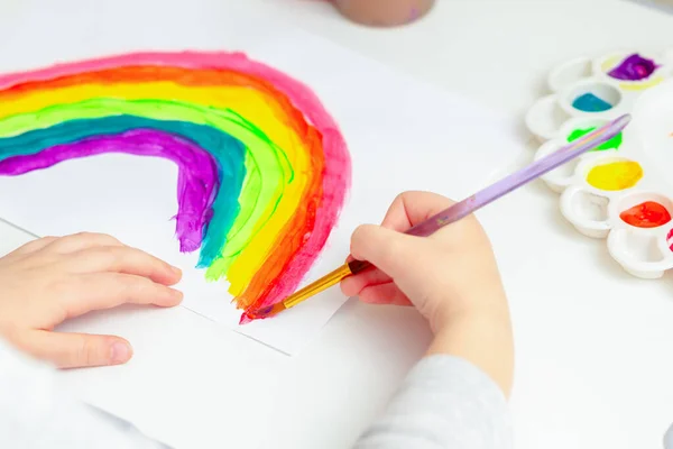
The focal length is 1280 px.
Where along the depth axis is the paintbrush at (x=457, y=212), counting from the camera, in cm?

53.8 cm

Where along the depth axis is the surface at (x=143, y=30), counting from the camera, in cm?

70.2 cm

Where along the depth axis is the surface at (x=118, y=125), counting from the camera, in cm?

63.9 cm

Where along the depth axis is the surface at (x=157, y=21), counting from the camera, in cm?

71.1 cm

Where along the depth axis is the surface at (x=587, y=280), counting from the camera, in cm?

56.4 cm

